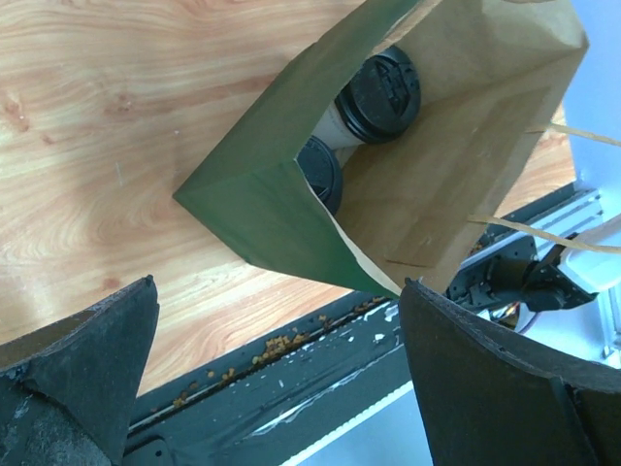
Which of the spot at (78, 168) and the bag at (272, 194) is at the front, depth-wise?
the bag at (272, 194)
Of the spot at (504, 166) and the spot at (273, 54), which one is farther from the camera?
the spot at (273, 54)
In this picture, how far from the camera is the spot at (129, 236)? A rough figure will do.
about 394 mm
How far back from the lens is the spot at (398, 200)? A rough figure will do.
about 332 mm
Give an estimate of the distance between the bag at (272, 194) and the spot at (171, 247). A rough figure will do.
about 225 mm
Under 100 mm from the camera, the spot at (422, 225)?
no
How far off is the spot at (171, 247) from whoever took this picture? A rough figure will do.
about 415 mm
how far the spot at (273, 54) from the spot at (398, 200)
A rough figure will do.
about 245 mm
